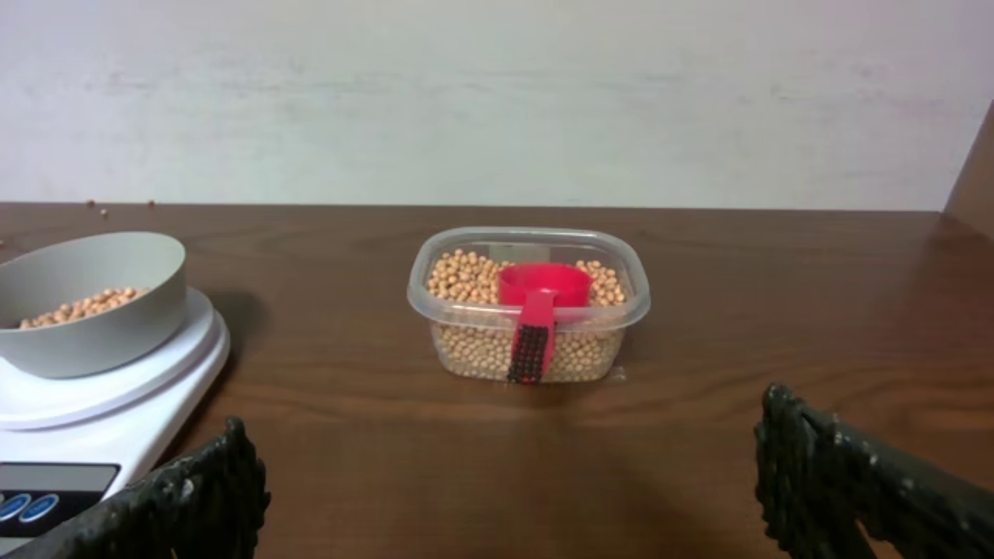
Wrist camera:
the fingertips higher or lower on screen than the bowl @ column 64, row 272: lower
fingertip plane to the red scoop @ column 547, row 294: 21.6 cm
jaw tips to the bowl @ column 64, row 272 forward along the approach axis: 24.4 cm
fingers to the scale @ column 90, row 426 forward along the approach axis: 15.2 cm
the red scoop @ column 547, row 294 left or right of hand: right
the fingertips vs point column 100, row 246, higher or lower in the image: lower
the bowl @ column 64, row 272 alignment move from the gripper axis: 30.0 cm to the left, 7.0 cm down
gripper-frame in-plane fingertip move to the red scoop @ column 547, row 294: 3.3 cm to the right, 7.2 cm down
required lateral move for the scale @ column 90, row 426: left
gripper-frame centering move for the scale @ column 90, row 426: 23.2 cm to the left, 12.6 cm down
